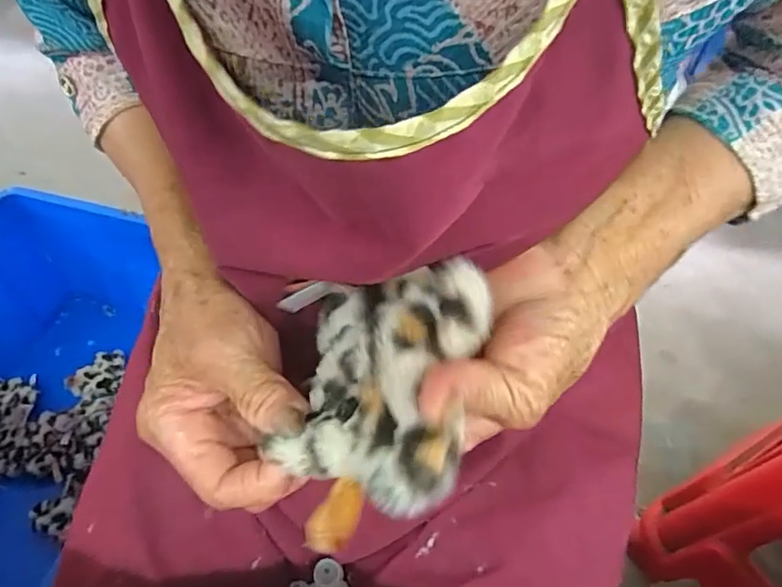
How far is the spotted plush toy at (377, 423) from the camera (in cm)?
23.7
